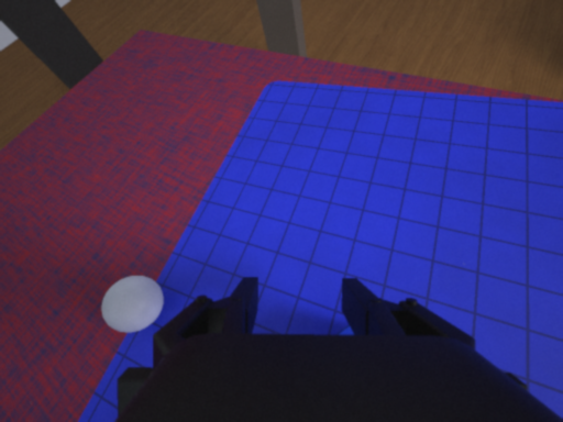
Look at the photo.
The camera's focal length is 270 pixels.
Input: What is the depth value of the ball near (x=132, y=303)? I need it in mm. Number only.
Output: 181
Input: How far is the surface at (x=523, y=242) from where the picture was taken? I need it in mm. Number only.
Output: 185
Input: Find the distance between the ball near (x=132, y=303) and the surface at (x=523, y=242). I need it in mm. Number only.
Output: 273
